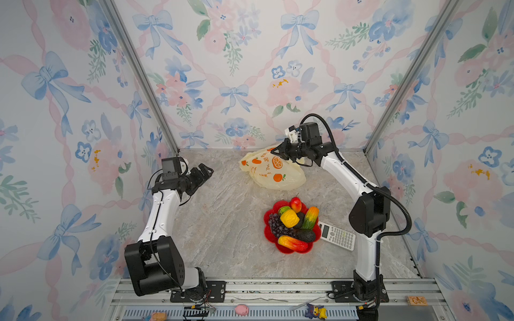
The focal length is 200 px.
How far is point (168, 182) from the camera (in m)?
0.61
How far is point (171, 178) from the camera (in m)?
0.65
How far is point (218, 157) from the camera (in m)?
1.21
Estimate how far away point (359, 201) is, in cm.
53.8
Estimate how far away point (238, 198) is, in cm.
102.9
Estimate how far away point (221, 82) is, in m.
0.96
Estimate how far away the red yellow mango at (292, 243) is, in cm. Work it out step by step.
Actual span ≈ 12.2 cm
Edge pixels: (278, 238), (307, 248)
Span in pixels = √((307 − 278)² + (248 − 238)²) = 31 px
Depth = focal length × actual span ÷ span in pixels = 200 × 12.2 ÷ 31 = 78.7 cm
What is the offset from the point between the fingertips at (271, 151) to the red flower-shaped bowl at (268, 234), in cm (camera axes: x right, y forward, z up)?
-1.2, -1.4, -36.3
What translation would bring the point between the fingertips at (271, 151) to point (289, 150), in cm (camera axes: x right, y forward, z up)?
6.7, -8.3, -0.4
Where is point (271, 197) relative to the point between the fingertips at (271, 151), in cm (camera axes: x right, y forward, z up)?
1.1, 15.4, -22.5
